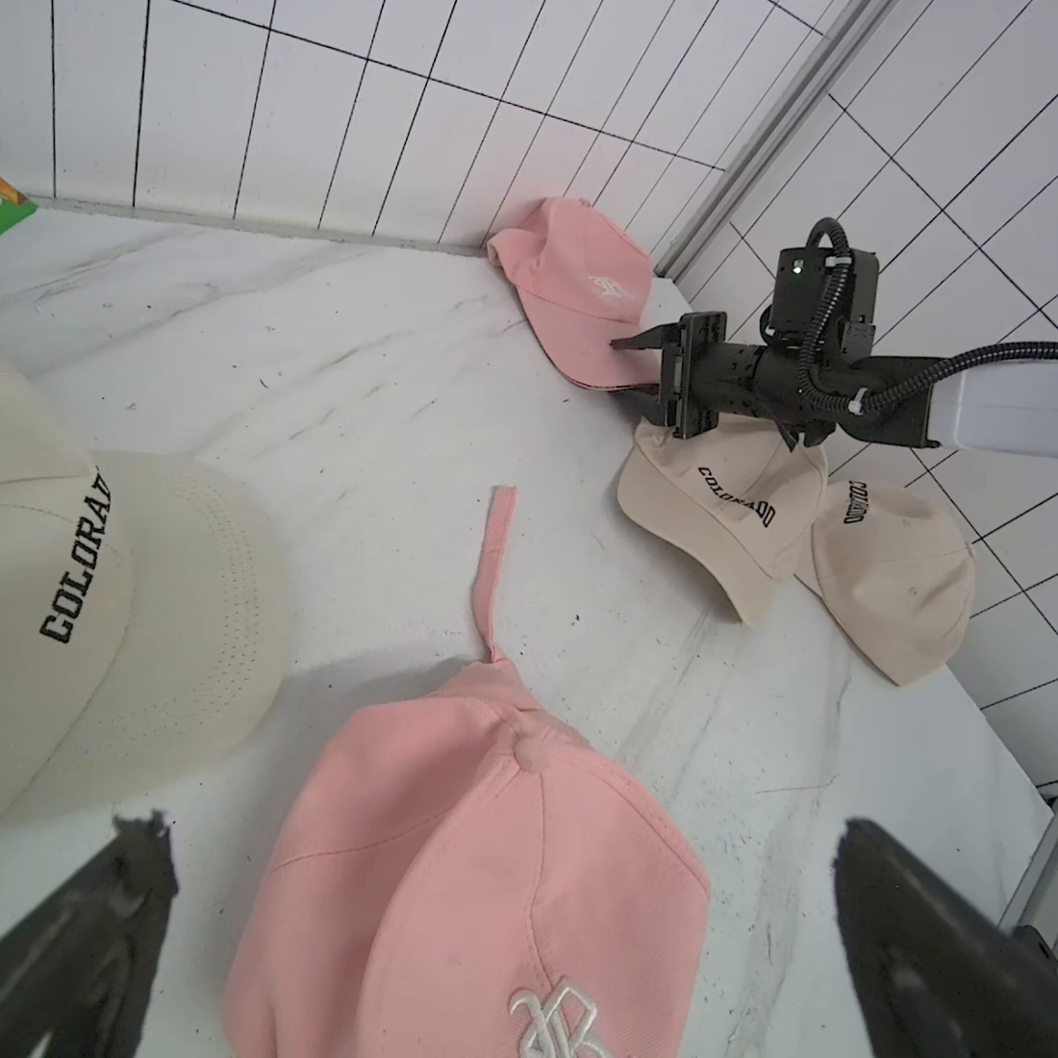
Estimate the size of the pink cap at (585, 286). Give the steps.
Real span ≈ 21.6 cm
Endpoints: (536, 203), (643, 384)
Span in pixels = √((643 - 536)² + (384 - 203)²) = 210 px
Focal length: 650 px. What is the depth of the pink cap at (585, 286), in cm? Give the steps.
Depth = focal length · real span / span in pixels = 650 · 21.6 / 210 = 66.9 cm
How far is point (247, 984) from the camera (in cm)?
24.2
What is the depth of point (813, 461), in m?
0.597
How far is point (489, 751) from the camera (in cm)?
26.9
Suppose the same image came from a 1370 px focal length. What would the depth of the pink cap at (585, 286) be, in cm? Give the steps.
Depth = focal length · real span / span in pixels = 1370 · 21.6 / 210 = 140.9 cm
